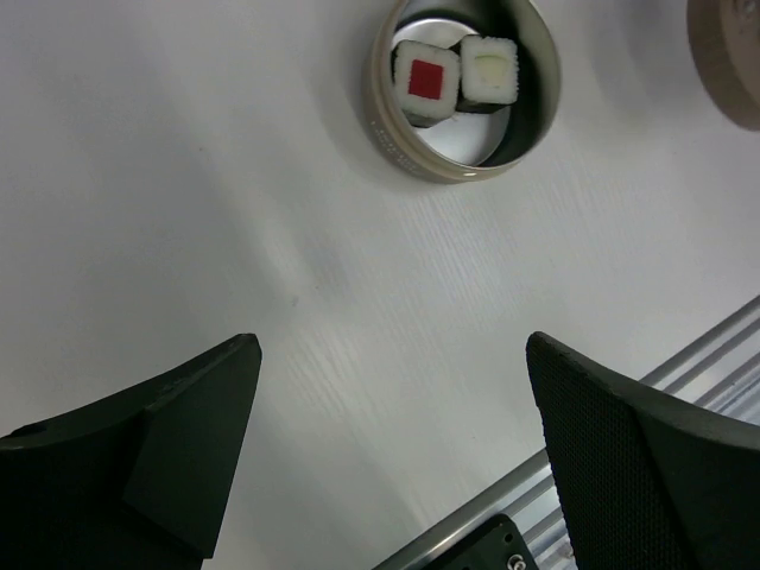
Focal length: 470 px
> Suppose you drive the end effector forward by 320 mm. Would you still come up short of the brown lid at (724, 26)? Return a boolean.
false
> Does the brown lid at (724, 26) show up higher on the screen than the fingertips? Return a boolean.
true
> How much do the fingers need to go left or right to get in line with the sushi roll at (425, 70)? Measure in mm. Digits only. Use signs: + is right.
20
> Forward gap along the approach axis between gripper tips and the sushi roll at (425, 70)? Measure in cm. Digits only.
19.0
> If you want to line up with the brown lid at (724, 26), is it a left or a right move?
right
